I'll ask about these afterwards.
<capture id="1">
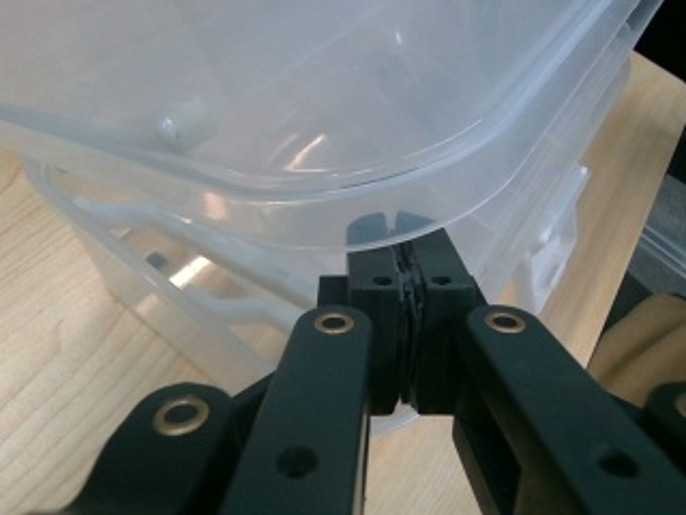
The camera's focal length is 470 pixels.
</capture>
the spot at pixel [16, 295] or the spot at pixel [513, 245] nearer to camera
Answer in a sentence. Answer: It looks like the spot at pixel [513, 245] is nearer.
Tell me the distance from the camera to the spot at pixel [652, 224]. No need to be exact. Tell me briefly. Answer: Somewhere near 125 cm.
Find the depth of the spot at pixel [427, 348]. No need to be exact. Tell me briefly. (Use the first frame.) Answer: Somewhere near 8 cm.
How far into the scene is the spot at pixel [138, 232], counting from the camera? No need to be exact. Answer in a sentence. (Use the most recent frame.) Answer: I'd say 28 cm.
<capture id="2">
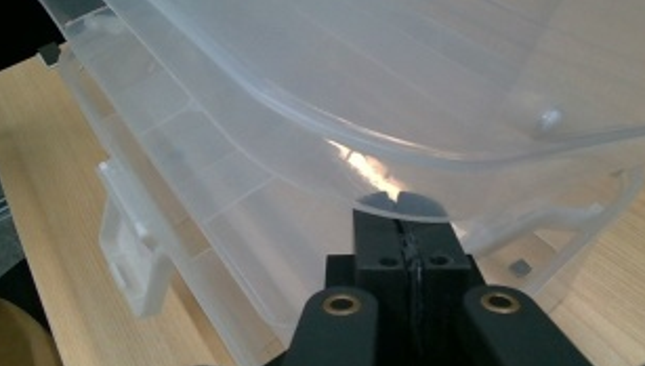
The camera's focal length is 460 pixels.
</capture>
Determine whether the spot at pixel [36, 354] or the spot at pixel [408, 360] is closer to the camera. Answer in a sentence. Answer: The spot at pixel [408, 360] is the nearer one.
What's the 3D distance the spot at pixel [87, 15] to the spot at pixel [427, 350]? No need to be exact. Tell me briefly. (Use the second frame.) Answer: Just about 32 cm.
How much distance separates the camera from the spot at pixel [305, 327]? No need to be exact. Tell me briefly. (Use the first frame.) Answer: Maybe 8 cm.
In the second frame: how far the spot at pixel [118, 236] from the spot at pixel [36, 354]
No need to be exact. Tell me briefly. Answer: About 14 cm.
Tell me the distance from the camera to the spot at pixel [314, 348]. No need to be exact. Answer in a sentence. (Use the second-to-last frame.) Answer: I'd say 7 cm.
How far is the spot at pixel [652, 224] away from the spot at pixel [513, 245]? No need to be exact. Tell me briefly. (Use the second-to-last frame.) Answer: About 130 cm apart.
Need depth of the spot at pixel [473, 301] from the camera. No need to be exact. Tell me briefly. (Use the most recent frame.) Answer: 7 cm.
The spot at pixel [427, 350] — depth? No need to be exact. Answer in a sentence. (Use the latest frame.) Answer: It's about 8 cm away.
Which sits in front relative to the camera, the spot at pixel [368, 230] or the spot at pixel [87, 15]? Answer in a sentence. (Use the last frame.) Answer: That would be the spot at pixel [368, 230].
